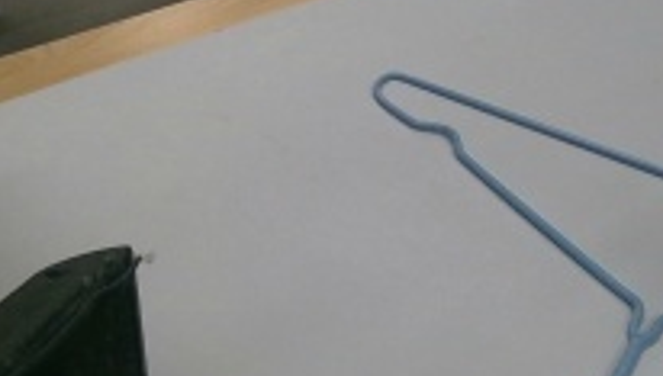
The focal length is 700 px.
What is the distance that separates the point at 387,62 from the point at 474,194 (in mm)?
135

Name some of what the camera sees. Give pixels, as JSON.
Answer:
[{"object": "hanger", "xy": [542, 194]}]

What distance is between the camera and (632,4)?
19.93 inches

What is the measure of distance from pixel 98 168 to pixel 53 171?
0.023m

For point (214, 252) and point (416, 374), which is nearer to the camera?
point (416, 374)

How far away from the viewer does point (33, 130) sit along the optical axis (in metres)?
0.403

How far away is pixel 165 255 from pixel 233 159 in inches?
2.98

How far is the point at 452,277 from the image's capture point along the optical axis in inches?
12.05

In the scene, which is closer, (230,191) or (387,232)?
(387,232)

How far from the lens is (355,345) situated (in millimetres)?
280

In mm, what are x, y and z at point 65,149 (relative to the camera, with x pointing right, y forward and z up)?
(-143, 388, 20)

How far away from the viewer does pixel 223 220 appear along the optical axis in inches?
13.40

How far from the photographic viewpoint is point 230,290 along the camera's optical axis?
0.305m

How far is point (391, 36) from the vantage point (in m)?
0.477

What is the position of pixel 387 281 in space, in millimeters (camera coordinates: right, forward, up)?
(25, 306, -42)

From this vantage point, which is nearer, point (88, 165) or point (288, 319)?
point (288, 319)

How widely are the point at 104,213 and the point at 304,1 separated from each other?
0.244 metres

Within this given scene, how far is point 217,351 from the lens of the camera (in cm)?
27.9
